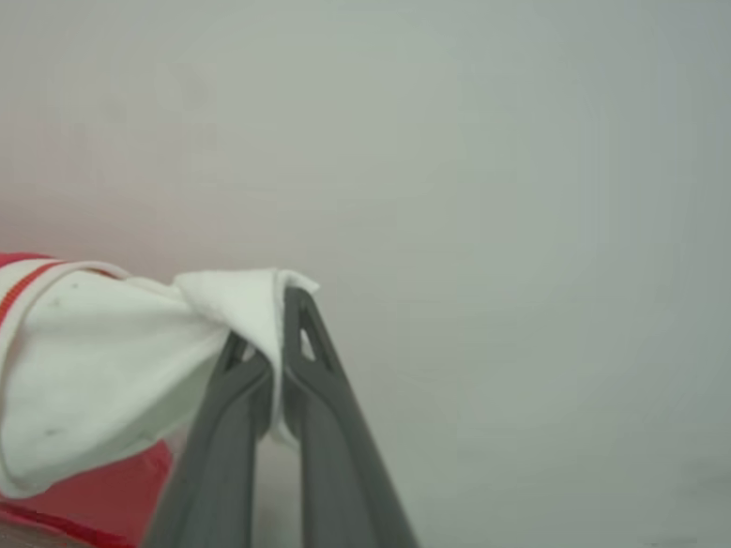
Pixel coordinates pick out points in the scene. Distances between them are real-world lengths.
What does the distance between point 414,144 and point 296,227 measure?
0.08 meters

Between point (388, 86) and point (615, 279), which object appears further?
point (615, 279)

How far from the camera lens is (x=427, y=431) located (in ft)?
1.25

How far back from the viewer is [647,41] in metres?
0.24

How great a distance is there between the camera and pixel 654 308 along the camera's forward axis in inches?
12.60

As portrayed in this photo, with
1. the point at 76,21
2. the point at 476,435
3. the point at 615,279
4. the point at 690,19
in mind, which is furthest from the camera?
the point at 476,435

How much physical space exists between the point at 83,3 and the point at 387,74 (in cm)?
16.0

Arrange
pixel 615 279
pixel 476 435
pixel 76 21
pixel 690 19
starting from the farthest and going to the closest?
1. pixel 476 435
2. pixel 615 279
3. pixel 690 19
4. pixel 76 21

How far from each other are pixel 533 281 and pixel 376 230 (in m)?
0.10

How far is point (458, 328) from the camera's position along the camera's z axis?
0.33 metres

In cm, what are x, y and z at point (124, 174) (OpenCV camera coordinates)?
(-14.4, -6.1, 25.4)

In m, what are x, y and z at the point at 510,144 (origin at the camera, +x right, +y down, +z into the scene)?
(0.075, -0.069, 0.261)

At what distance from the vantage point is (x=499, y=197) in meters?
0.28

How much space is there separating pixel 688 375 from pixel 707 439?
0.252ft

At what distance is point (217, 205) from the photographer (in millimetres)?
268

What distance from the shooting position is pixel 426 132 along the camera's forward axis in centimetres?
25.4

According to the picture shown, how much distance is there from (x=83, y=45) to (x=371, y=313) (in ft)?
0.77

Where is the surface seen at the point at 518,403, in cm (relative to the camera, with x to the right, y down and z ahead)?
(11.1, 9.6, 36.4)

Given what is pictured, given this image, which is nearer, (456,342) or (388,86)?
(388,86)

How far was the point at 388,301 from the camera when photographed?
0.31 meters

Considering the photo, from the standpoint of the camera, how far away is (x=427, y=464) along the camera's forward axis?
1.318 feet

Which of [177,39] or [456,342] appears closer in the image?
[177,39]

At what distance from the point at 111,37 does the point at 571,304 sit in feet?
1.02
